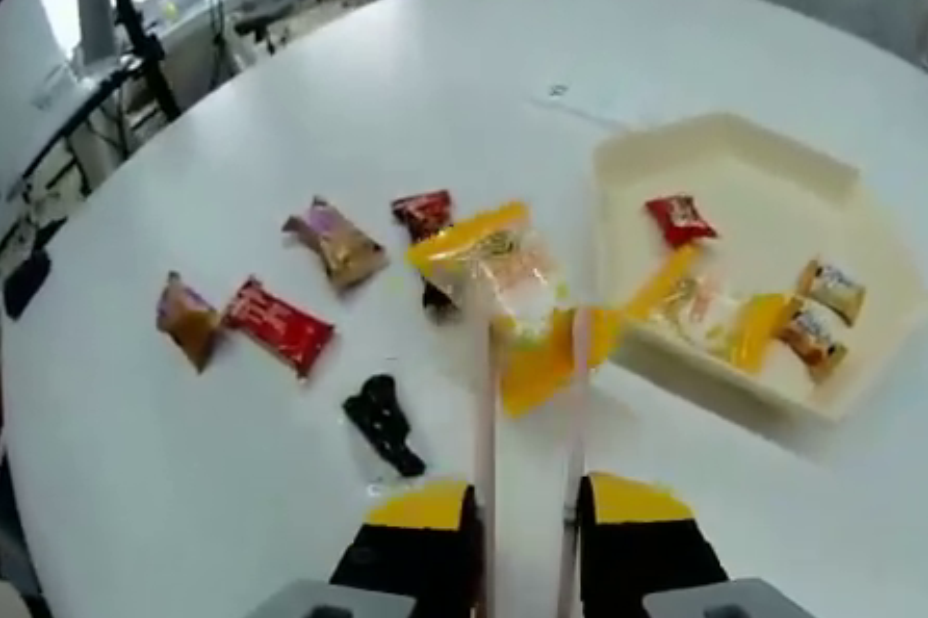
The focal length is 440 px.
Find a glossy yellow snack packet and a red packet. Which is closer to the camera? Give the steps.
Glossy yellow snack packet: at (490, 250), depth ≈ 14.2 cm
Red packet: at (281, 327), depth ≈ 20.7 cm
Comparison: 14.2 < 20.7
Closer: glossy yellow snack packet
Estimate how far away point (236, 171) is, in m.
0.329
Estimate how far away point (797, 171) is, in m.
0.262
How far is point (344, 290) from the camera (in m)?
0.237
